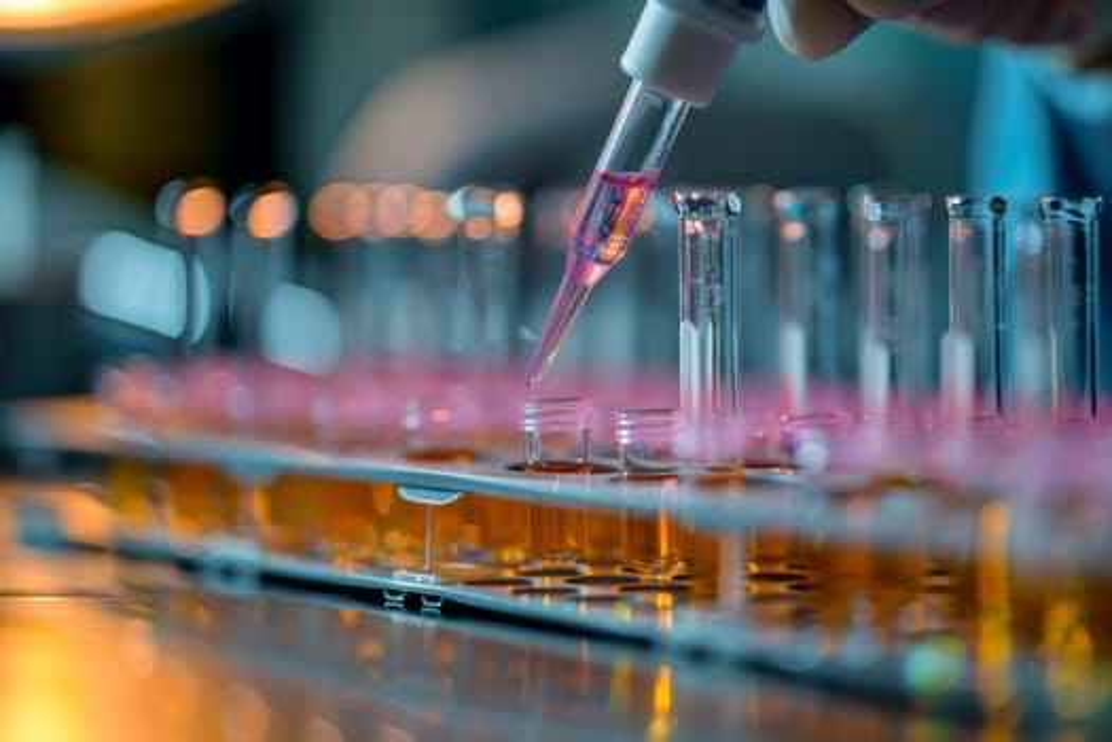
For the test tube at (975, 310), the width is 11 mm.
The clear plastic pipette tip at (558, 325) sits 469 mm from the camera.
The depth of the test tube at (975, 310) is 499 mm.
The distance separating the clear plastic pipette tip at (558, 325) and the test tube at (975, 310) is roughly 89 mm.
